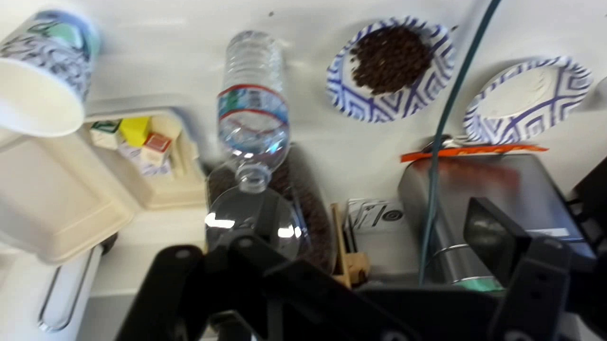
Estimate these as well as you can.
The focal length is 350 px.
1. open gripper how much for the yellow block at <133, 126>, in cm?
3.4 cm.
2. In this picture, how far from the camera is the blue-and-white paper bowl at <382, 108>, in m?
0.457 m.
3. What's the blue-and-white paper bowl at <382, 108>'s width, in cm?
14.6 cm.
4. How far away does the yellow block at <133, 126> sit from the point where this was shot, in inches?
17.4 in.
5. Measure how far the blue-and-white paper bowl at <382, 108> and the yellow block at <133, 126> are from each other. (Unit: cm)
32.1 cm.
